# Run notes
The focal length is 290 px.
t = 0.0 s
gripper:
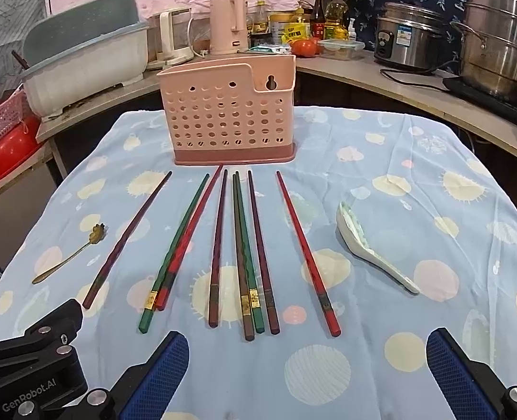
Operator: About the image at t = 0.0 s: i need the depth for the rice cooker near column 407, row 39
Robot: 807 millimeters.
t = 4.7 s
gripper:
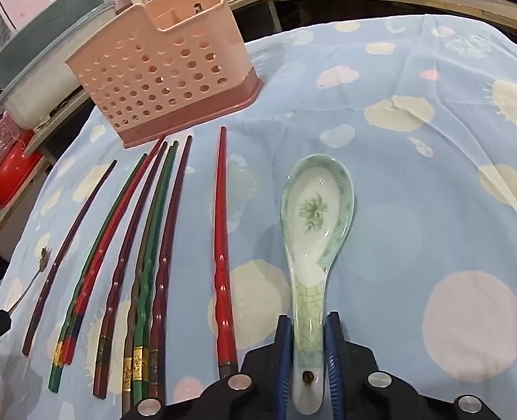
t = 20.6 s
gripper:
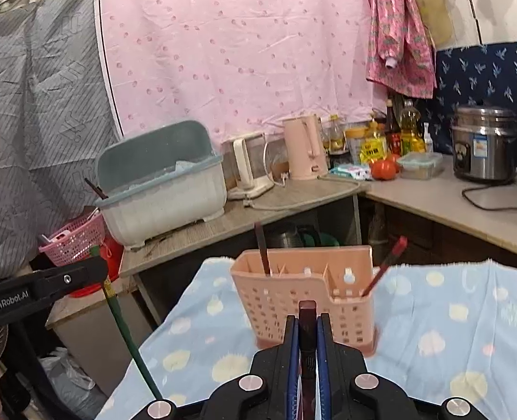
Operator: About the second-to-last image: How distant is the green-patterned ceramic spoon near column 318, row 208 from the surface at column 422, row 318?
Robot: 76 millimeters.
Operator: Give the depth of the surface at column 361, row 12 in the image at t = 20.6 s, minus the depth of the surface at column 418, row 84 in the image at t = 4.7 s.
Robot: 951 millimeters.
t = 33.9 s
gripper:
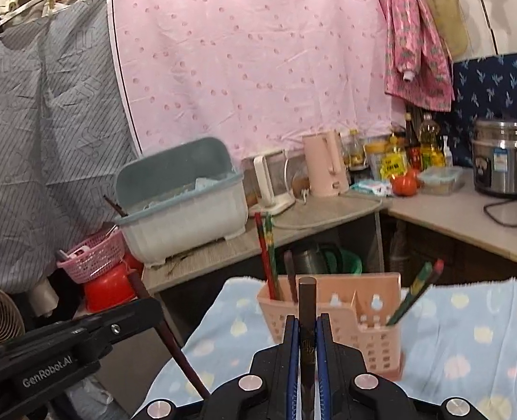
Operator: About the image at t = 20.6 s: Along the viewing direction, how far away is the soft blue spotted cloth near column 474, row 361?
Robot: 270 millimeters.
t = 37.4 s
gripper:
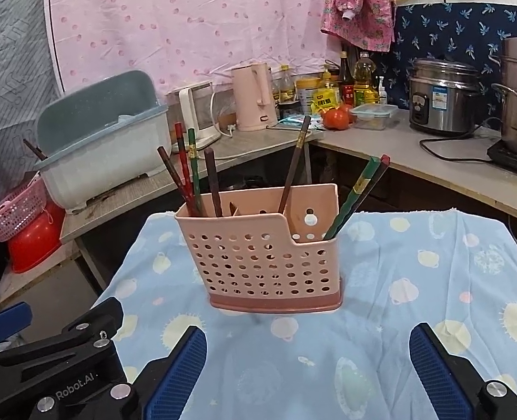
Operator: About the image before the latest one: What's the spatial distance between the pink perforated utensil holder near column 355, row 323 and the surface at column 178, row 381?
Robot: 333 millimeters.
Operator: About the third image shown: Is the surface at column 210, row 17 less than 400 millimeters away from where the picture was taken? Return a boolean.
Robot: False
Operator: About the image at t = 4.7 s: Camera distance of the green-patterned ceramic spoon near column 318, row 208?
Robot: 152 millimeters.
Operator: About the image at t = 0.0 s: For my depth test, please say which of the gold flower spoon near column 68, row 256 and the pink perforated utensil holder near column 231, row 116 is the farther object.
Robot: The pink perforated utensil holder.
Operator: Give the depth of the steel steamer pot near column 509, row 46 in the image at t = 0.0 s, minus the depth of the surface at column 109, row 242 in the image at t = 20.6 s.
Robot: -457 millimeters.
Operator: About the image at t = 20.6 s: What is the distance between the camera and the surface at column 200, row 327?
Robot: 517 millimeters.
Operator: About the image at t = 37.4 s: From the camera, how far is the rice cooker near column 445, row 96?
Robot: 754 millimeters.
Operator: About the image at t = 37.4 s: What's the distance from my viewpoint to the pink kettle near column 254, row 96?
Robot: 996 millimeters.
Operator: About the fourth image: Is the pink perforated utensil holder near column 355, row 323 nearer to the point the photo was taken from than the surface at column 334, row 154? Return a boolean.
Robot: True
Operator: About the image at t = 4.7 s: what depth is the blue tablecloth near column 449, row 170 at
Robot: 139 millimeters.
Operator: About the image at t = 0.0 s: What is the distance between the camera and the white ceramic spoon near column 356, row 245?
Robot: 269 millimeters.
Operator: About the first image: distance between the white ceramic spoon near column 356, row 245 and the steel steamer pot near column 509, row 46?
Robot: 738 millimeters.
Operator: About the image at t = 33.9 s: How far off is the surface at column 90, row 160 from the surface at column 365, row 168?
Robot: 1090 millimeters.
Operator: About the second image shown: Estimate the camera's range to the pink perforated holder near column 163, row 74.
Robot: 259 millimeters.
